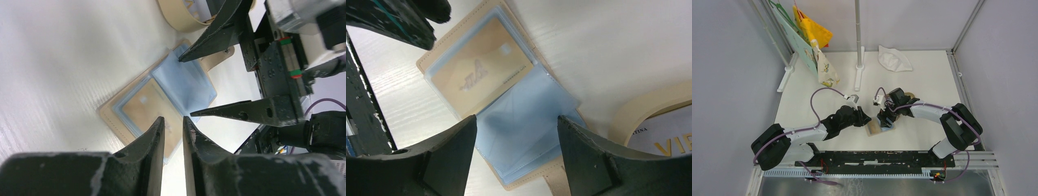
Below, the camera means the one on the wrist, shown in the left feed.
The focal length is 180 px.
The card at (142, 107) sits 20 cm from the camera.
Measured in 3D, the distance from pixel (243, 24) to the card at (142, 107) is 14 cm.
The segment joining pixel (211, 155) and pixel (145, 91) has a length of 14 cm.
Going straight from pixel (251, 125) to pixel (34, 50) covers 36 cm.
Comparing pixel (251, 125) and pixel (145, 91), the more distant object is pixel (251, 125).
Pixel (34, 50) lies at roughly 15 cm from the camera.
From the camera's viewpoint, the closer of pixel (37, 127) and pixel (243, 24) is pixel (37, 127).
